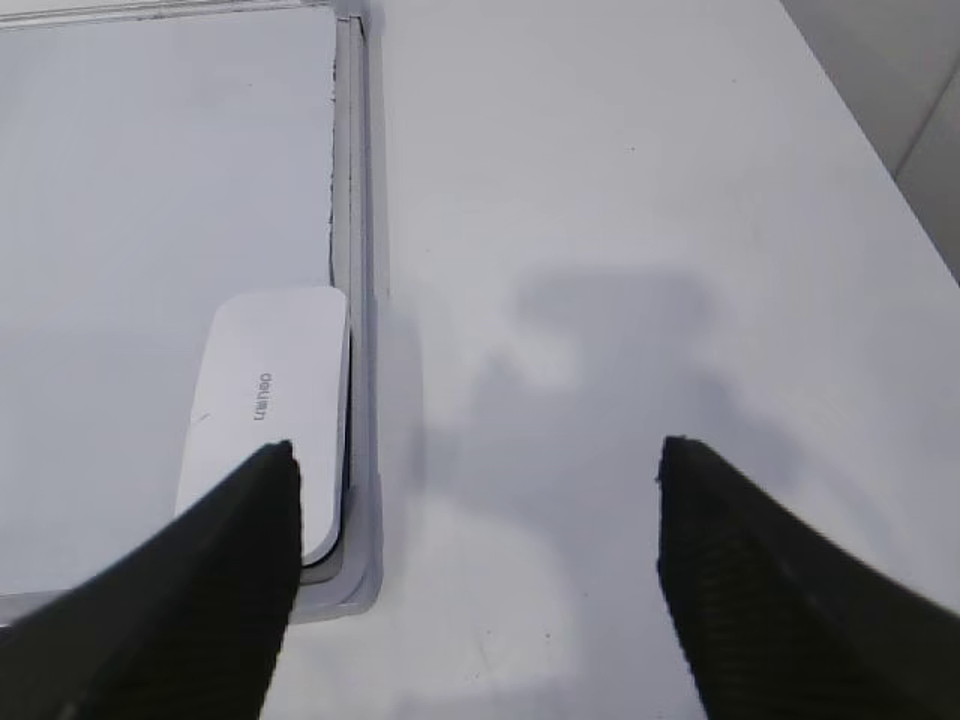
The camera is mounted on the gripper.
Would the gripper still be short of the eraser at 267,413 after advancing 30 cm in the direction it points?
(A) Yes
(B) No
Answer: (B) No
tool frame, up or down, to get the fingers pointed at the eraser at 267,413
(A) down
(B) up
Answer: (A) down
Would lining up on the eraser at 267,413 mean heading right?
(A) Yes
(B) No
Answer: (B) No
